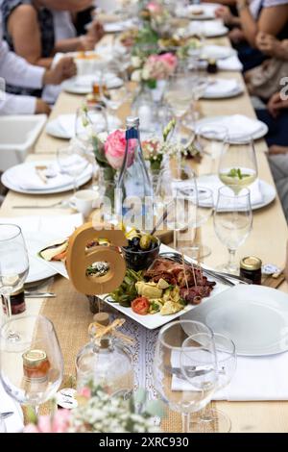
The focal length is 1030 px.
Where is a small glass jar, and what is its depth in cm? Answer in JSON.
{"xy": [105, 365], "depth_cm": 172.3}
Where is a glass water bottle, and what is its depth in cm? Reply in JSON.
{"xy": [134, 183], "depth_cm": 236.3}
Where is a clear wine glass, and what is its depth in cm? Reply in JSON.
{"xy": [180, 374], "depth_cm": 164.0}
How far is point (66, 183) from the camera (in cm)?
277.3
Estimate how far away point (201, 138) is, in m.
3.134
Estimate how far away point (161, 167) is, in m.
2.492
